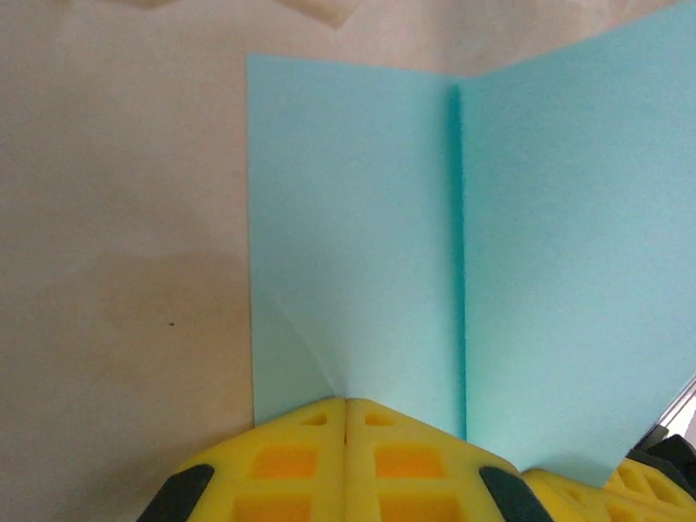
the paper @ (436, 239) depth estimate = 9.2 centimetres
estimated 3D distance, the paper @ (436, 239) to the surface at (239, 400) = 5.1 centimetres
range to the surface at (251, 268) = 6.7 centimetres
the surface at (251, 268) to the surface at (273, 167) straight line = 1.6 centimetres
